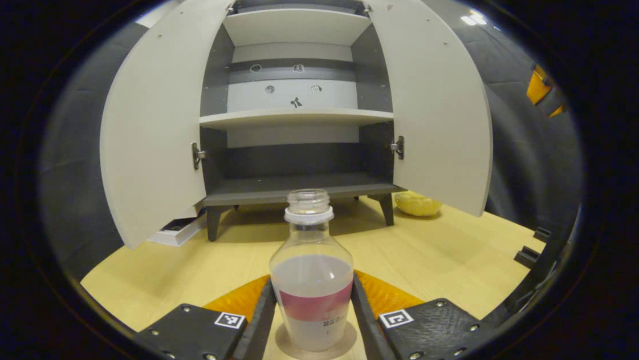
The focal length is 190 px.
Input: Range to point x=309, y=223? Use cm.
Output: about 10.8 cm
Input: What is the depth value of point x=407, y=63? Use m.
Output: about 0.304 m
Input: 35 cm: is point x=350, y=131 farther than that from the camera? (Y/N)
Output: Y
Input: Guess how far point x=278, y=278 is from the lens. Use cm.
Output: about 10.3 cm
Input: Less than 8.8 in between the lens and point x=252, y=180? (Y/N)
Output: N
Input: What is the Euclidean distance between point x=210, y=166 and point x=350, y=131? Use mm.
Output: about 485 mm
